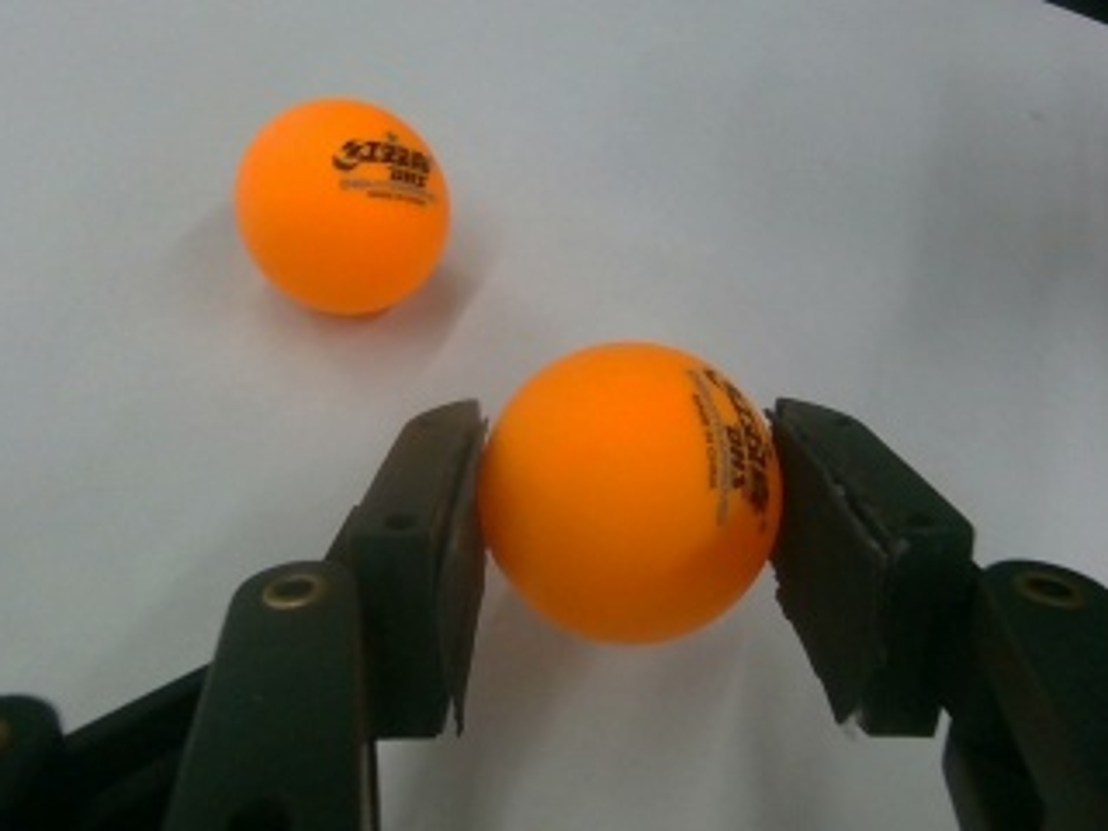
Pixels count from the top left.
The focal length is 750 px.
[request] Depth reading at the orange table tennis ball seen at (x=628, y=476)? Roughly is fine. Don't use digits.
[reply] Three inches
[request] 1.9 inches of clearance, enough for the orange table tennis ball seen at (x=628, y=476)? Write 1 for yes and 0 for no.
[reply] 1
